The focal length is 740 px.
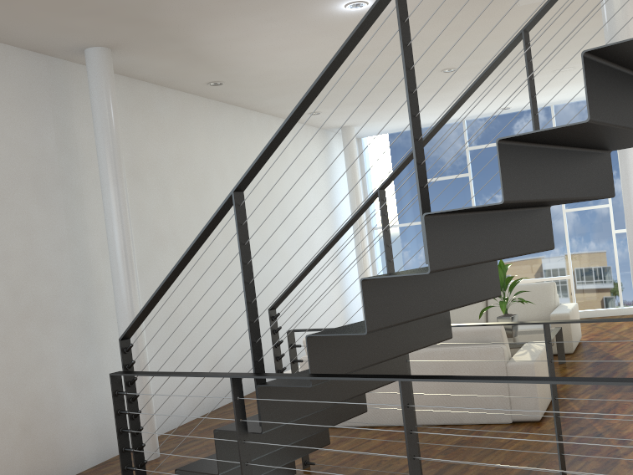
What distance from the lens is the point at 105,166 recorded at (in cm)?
434

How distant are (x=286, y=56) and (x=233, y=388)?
9.86ft

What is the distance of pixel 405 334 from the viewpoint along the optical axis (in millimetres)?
2806

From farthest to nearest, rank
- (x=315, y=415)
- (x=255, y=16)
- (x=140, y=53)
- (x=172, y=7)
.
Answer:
(x=140, y=53) → (x=255, y=16) → (x=172, y=7) → (x=315, y=415)

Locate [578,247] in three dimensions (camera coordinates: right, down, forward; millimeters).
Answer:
(2936, 107, 8176)

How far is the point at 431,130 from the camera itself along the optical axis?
3.02 metres

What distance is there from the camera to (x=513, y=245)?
2492 millimetres

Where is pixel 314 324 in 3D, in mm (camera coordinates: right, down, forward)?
(-15, 869, 7363)

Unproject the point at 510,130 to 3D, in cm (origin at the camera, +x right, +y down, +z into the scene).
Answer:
(223, -123, 844)

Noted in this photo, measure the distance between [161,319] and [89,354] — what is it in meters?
0.75

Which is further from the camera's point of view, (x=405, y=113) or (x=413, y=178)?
(x=413, y=178)

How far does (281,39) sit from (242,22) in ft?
1.49

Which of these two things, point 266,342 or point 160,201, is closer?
point 160,201

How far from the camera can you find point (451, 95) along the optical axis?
7.00 meters

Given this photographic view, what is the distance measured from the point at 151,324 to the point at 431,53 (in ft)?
8.94

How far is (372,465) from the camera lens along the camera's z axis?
3.66m

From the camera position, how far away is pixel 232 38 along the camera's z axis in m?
4.45

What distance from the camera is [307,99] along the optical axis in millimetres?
2332

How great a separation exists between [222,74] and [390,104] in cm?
231

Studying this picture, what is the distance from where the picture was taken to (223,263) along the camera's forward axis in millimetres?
5928

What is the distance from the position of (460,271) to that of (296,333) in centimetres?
441

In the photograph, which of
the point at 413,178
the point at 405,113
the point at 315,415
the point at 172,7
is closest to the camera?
the point at 315,415

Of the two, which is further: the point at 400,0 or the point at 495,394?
the point at 495,394
